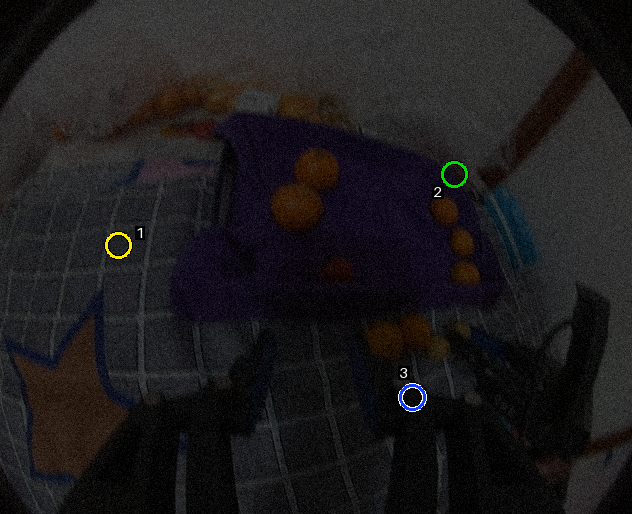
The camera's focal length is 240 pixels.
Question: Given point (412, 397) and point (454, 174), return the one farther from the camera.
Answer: Point (454, 174)

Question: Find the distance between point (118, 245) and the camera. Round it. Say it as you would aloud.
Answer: Fifteen centimetres

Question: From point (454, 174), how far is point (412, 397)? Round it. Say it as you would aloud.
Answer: Forty-three centimetres

